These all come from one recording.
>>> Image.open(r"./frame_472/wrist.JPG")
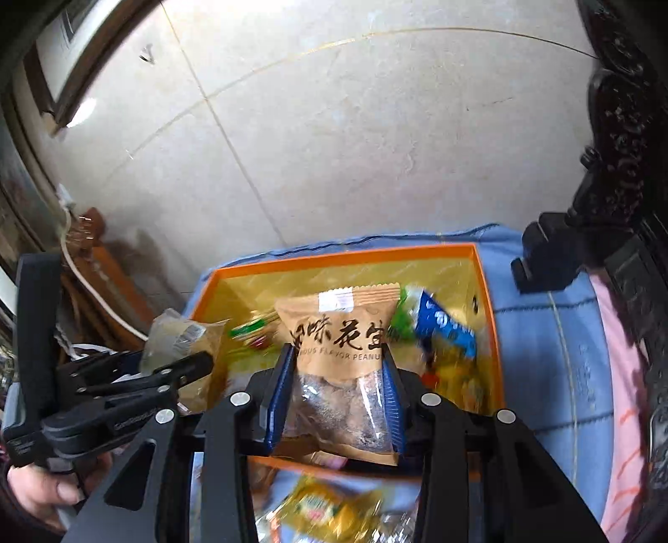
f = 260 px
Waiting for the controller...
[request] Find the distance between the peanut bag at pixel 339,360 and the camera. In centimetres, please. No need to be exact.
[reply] 11 cm
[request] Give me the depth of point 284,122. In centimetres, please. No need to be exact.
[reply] 29 cm
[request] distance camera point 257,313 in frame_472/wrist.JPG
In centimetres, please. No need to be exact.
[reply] 41 cm
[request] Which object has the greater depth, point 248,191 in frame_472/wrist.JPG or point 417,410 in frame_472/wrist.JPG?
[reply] point 248,191 in frame_472/wrist.JPG
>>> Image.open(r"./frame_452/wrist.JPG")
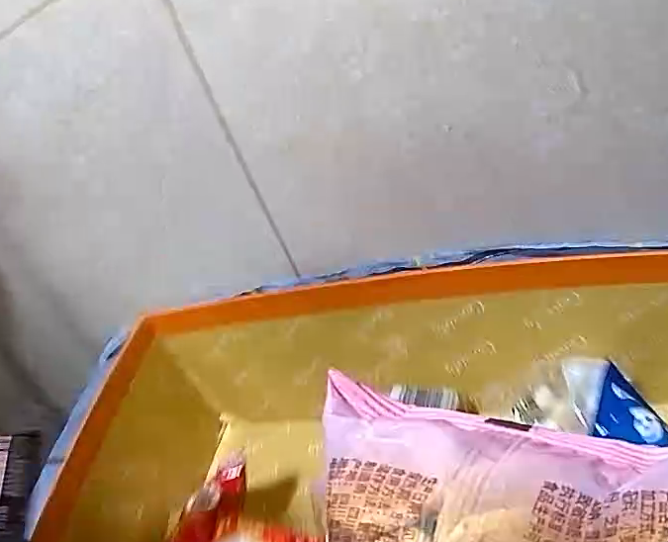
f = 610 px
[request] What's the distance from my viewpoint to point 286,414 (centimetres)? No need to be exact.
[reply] 41 cm
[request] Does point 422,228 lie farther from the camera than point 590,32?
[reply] yes
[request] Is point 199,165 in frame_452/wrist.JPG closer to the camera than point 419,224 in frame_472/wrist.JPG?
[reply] no
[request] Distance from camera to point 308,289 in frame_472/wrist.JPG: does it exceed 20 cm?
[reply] yes
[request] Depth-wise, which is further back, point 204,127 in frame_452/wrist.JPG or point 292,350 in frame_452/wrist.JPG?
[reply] point 204,127 in frame_452/wrist.JPG
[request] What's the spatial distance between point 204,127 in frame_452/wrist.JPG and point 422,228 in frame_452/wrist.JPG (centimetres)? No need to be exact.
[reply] 17 cm
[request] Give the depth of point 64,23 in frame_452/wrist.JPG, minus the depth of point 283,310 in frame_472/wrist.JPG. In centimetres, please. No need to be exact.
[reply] 28 cm
